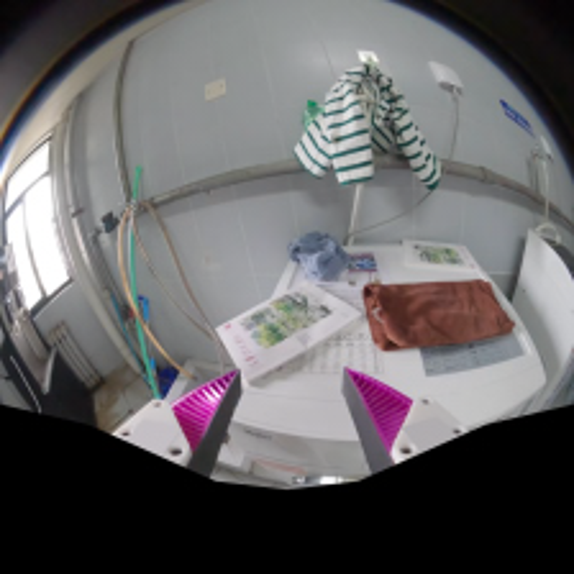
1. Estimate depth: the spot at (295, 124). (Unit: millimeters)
566mm.
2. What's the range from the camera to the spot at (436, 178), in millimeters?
415mm.
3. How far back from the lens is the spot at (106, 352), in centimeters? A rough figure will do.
145cm.
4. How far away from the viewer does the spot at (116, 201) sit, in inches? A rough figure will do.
34in.
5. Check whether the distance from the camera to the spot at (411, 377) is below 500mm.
Yes.
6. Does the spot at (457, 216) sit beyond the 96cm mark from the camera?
No.
